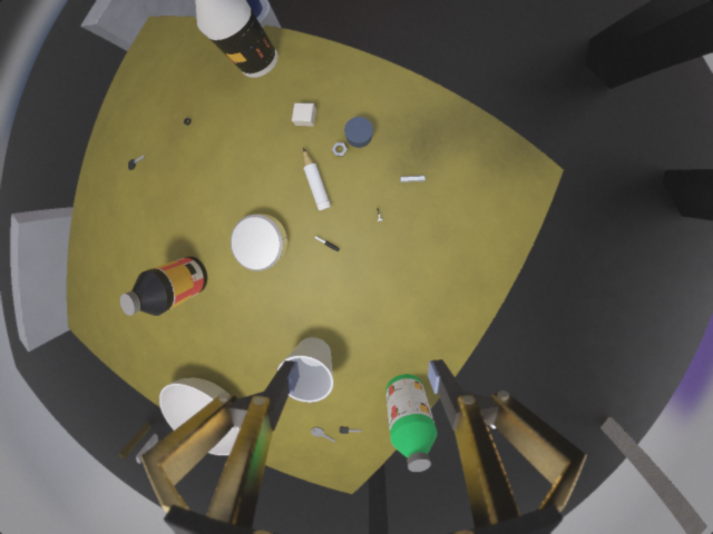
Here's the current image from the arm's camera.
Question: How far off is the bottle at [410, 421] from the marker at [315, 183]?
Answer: It's about 14.4 inches.

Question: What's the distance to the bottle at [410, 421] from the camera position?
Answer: Estimated at 13.4 inches.

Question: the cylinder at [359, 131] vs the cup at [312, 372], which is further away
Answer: The cup is farther.

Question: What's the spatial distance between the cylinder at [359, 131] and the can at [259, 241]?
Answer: Around 8.4 inches, point to point.

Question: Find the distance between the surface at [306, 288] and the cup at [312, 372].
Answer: About 5.7 inches, straight-line.

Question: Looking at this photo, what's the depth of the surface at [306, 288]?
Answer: Looks like 17.0 inches.

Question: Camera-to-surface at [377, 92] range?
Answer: The camera is 14.4 inches from the surface at [377, 92].

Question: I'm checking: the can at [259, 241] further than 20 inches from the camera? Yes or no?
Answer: No.

